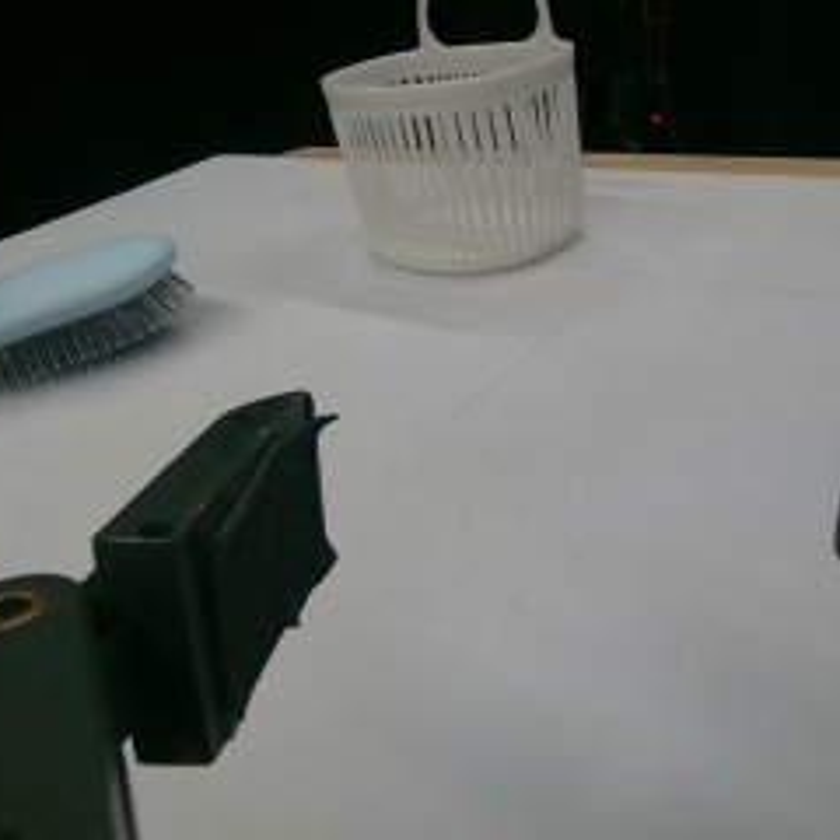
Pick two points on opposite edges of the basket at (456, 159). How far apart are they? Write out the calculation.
Physical size: about 11.7 cm
Opposite edges: (342, 146), (579, 126)
Size in pixels = sqrt((579 - 342)^2 + (146 - 126)^2) = 238 px
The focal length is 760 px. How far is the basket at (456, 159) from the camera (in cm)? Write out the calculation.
Depth = focal length * physical size / size in pixels = 760 * 11.7 / 238 = 37.4 cm
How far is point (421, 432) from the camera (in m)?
0.276
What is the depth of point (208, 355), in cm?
35.8
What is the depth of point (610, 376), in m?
0.289
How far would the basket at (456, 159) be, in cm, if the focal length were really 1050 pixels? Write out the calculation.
Depth = focal length * physical size / size in pixels = 1050 * 11.7 / 238 = 51.6 cm
